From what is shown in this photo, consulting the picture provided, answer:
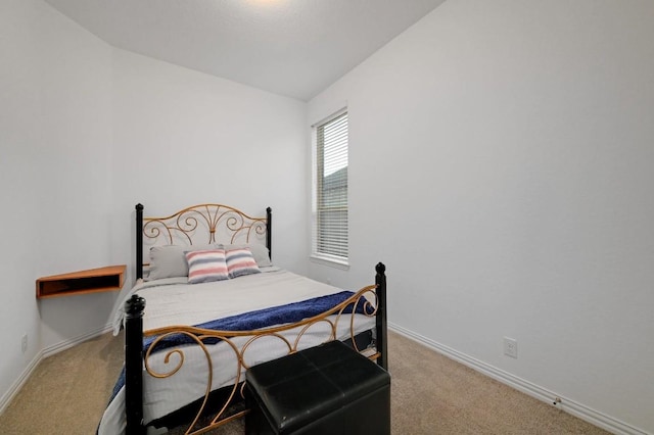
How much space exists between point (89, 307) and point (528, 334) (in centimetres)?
371

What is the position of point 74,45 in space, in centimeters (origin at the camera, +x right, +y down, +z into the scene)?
(-233, -159, 254)

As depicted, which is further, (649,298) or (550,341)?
(550,341)

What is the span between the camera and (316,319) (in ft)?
5.24

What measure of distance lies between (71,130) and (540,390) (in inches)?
166

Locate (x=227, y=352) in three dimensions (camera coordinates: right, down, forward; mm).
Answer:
(-482, 655, 1332)

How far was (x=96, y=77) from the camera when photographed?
8.96ft

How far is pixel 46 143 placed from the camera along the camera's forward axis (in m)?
2.30

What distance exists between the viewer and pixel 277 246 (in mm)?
3934

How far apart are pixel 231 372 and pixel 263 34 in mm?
2852

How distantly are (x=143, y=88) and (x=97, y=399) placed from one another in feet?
9.61

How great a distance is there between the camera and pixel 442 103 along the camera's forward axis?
7.68 feet

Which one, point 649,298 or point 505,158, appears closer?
point 649,298

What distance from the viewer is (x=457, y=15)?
2223 mm

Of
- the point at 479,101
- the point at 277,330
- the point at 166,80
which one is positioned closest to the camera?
the point at 277,330

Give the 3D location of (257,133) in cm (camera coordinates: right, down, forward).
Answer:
(-96, -116, 378)

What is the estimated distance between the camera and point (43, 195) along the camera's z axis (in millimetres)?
2289

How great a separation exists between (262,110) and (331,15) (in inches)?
67.2

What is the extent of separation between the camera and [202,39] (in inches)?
108

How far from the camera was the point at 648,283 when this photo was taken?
1.39 metres

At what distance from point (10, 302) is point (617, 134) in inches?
152

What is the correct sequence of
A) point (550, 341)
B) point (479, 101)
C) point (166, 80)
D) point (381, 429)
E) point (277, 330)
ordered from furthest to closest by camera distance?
point (166, 80), point (479, 101), point (550, 341), point (277, 330), point (381, 429)

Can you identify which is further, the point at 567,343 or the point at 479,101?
the point at 479,101
